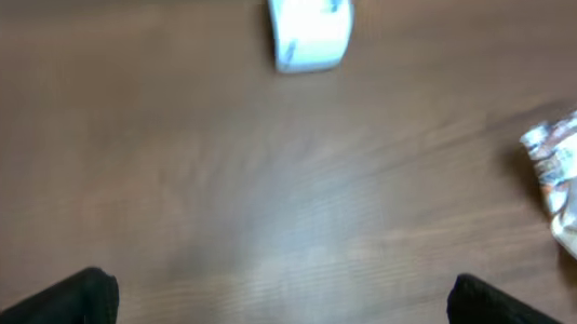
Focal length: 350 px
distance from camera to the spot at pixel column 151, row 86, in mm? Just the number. 441
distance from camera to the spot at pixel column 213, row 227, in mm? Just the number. 388
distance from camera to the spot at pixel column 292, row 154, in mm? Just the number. 427
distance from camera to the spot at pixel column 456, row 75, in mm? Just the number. 489
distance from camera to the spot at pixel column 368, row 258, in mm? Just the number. 392
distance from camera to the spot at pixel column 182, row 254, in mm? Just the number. 375
